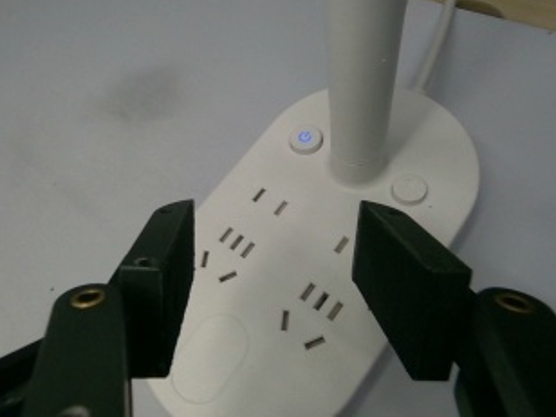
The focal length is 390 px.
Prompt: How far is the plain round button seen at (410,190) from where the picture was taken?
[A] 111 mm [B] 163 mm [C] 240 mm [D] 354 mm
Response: B

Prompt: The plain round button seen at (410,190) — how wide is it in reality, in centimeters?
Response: 1.4 cm

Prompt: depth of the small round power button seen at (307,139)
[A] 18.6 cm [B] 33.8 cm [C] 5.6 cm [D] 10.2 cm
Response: A

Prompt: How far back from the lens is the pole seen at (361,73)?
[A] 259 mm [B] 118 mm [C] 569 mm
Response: B

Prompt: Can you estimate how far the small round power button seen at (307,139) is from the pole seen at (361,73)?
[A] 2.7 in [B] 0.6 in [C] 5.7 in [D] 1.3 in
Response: A

